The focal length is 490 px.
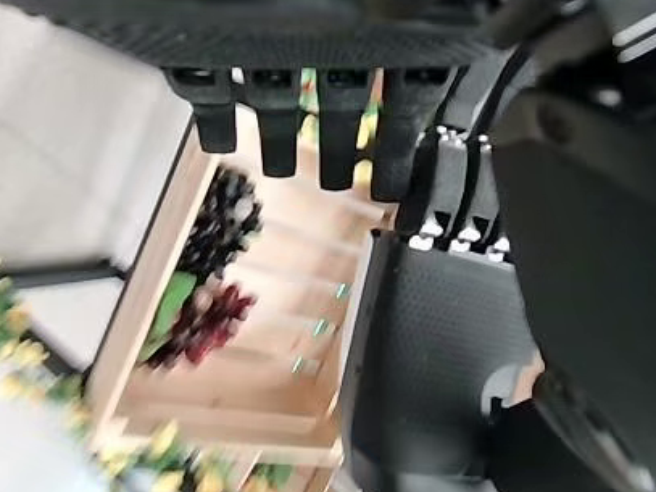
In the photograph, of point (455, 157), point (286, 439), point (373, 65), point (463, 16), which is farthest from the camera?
point (286, 439)

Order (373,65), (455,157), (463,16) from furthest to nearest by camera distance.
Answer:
(455,157), (373,65), (463,16)

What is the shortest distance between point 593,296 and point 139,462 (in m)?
0.60

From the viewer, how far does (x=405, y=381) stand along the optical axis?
0.648ft

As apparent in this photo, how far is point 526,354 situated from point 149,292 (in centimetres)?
43.9

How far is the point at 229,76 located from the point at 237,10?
0.06 metres

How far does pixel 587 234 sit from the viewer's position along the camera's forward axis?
74 millimetres

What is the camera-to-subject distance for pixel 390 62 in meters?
0.08

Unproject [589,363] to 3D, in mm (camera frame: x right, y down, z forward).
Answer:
(45, 20, 89)

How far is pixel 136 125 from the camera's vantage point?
0.86 metres

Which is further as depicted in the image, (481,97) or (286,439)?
(286,439)

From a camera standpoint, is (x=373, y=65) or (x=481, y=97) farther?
(x=481, y=97)

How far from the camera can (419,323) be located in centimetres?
19.8

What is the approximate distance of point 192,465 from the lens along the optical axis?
0.58 m

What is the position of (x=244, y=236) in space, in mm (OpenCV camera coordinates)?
(-109, -14, 628)

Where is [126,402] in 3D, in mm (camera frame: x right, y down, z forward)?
(-249, 191, 604)

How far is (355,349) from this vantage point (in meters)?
0.21

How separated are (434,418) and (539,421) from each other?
38 mm

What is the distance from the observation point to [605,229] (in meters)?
0.07

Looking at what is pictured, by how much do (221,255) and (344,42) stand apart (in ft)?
1.84

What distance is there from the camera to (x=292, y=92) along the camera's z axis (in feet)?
0.39

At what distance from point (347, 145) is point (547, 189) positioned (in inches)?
3.16

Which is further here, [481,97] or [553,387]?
[481,97]
